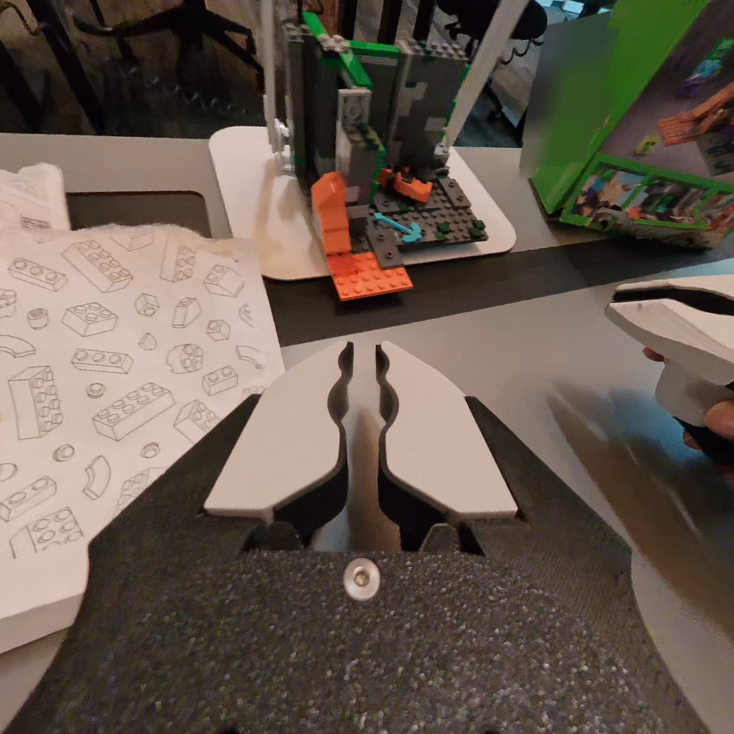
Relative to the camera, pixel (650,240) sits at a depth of 30.8 centimeters.
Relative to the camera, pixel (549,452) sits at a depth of 17.9 centimeters.
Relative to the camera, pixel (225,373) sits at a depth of 15.0 centimeters.
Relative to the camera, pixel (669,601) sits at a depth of 15.3 centimeters.
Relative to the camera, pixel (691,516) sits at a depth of 17.7 centimeters.
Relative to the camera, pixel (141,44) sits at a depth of 157.7 centimeters.
